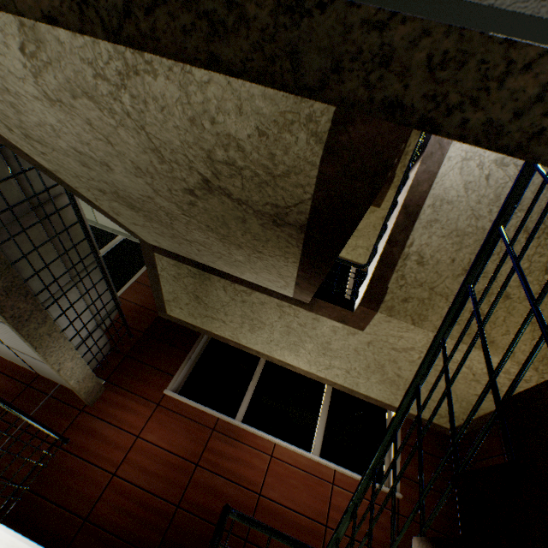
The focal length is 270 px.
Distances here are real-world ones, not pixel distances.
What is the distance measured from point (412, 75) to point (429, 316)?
3463 millimetres

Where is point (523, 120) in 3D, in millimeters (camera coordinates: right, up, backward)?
(431, 266, -474)

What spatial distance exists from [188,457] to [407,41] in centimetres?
503

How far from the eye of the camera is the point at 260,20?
1.65ft

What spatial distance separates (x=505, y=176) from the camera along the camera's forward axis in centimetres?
296

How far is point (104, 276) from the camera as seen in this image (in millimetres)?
3945

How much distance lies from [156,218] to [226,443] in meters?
3.64

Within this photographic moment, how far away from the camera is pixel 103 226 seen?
23.3 ft

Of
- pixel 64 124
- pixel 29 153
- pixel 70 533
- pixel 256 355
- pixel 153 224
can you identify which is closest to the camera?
pixel 64 124

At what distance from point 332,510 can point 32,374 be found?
5.16 metres

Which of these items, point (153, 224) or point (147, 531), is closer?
point (153, 224)

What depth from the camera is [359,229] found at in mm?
6730

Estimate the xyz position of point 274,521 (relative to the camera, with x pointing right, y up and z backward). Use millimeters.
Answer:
(6, -3397, -3768)

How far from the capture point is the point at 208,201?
1.65 metres

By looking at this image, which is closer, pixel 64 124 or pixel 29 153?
pixel 64 124

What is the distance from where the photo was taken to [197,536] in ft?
11.6

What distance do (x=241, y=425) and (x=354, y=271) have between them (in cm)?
495

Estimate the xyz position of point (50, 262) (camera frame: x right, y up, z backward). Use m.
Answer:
(-2.51, 0.13, -3.08)

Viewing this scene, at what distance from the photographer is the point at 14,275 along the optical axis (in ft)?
8.13

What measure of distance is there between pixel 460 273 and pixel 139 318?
5482 mm

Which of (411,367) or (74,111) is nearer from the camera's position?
(74,111)

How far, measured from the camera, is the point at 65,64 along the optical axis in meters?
1.01

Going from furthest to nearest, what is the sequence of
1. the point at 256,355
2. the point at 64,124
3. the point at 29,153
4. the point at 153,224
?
the point at 256,355 > the point at 153,224 > the point at 29,153 > the point at 64,124
